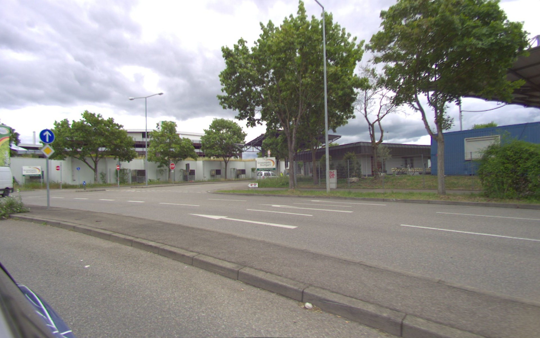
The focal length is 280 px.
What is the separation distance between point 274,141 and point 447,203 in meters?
22.6

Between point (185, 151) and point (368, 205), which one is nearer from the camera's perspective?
point (368, 205)

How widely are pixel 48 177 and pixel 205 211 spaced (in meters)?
45.2

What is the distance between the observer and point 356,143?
93.2ft

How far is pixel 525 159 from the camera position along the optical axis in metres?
10.9

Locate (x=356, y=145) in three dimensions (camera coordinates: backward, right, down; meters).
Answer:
(-28.34, 9.12, -2.23)

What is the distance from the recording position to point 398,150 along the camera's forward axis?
99.0ft

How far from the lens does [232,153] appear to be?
64400mm

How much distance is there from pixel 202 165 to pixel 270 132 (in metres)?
26.3

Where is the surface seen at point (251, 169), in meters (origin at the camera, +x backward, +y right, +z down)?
(-66.89, -3.37, 0.40)

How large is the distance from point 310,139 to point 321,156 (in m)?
8.05

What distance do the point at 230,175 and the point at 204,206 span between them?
163 ft

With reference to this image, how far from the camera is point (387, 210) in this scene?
10055mm

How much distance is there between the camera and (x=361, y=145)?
91.7ft

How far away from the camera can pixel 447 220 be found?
7.60m

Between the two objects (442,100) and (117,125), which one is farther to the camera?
(117,125)

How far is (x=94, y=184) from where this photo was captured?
134 ft

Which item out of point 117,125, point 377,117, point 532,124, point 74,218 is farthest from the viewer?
point 117,125

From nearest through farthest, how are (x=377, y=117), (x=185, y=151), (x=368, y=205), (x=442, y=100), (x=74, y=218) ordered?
(x=74, y=218)
(x=368, y=205)
(x=442, y=100)
(x=377, y=117)
(x=185, y=151)

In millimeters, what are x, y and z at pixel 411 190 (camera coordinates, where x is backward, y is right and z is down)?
(-17648, 9139, 1350)

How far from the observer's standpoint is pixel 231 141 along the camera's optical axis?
5749 centimetres

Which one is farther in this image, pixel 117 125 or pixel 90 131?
pixel 117 125

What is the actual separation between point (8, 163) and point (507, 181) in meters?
47.6
